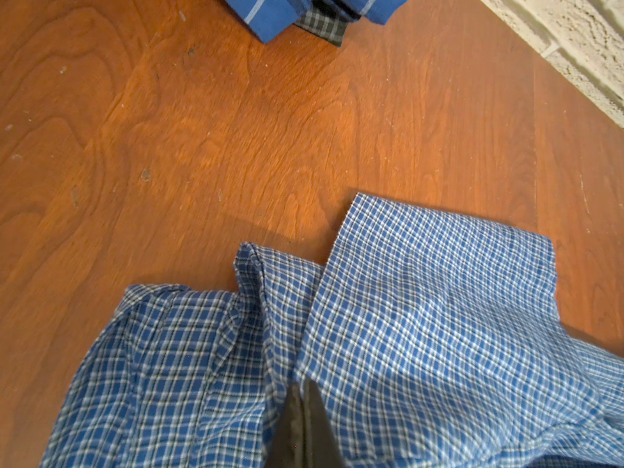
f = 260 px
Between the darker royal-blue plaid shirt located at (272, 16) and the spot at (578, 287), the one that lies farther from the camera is the spot at (578, 287).
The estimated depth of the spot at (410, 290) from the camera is 18.2 centimetres.
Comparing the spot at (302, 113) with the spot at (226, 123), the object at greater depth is the spot at (302, 113).
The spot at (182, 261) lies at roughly 15.0 centimetres from the camera.
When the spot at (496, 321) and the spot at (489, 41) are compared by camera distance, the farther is the spot at (489, 41).
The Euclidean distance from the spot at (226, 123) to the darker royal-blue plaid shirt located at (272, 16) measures 8.0 centimetres.
